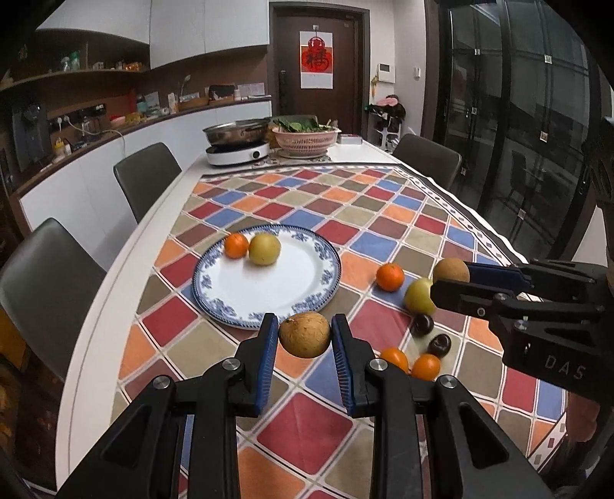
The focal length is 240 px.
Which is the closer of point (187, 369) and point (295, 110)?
point (187, 369)

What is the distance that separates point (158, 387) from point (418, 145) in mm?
1043

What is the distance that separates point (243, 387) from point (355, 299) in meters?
0.248

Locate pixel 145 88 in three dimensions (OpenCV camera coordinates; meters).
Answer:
(-1.485, -1.612, 1.375)

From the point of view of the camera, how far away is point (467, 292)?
110mm

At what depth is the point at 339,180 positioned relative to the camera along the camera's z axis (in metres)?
0.632

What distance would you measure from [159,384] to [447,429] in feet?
0.313

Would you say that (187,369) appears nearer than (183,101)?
Yes

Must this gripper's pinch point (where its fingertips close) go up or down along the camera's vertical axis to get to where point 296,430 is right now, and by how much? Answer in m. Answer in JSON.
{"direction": "down", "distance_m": 0.123}

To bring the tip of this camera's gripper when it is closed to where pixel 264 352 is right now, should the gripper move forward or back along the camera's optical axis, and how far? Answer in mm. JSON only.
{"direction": "back", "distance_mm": 41}

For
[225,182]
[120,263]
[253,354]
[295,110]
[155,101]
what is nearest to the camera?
[253,354]

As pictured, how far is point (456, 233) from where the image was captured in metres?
0.430

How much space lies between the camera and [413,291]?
0.265 metres

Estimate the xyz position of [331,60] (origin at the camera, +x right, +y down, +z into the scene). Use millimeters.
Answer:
(271, -2009, 1717)

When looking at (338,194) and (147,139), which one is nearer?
(338,194)

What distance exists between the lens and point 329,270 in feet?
1.088

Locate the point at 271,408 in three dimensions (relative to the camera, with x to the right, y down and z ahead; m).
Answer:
(-0.032, 0.143, 0.196)

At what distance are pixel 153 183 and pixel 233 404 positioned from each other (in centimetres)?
97.0

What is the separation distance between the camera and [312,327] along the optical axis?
109 millimetres

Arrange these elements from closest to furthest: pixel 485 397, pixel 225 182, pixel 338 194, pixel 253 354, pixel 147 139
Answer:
pixel 253 354 < pixel 485 397 < pixel 338 194 < pixel 225 182 < pixel 147 139

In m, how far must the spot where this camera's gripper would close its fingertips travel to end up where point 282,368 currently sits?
0.130

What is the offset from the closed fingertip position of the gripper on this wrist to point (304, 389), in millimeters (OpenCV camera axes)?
(0, 94, 82)

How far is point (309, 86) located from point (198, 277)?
237.0cm

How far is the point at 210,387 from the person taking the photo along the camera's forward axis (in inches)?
2.62

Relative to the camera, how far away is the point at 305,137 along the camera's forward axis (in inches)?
28.35

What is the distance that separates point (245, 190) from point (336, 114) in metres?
2.092

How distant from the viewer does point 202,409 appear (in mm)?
56
